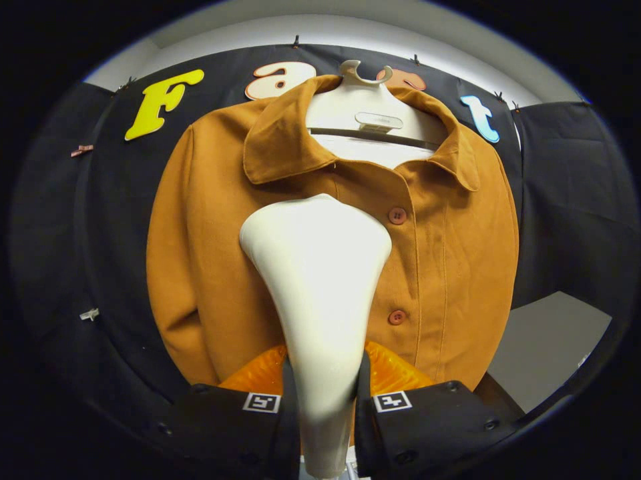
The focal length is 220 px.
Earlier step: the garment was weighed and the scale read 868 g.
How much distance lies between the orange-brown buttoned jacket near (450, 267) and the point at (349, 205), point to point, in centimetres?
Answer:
11.9
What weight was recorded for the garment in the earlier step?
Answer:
868 g
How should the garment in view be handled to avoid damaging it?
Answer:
Gently, without pulling the fabric
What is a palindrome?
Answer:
A palindrome is a word or phrase that reads the same forwards and backwards.
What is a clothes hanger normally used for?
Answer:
Hanging up garments
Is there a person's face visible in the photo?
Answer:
No, there is no face visible in the photo.
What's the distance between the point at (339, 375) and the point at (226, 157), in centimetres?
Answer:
19.3
